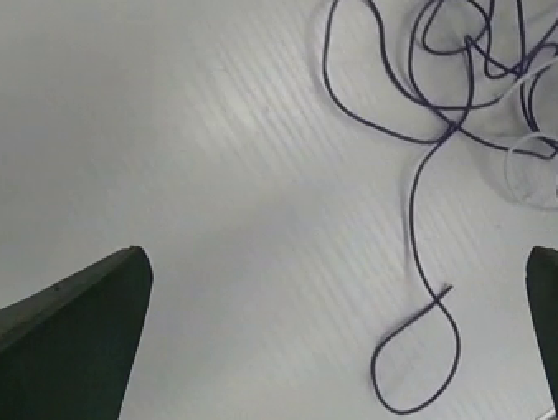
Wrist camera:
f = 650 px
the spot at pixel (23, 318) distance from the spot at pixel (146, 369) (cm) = 19.2
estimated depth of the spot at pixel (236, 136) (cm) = 28.4
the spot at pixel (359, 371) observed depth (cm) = 30.9
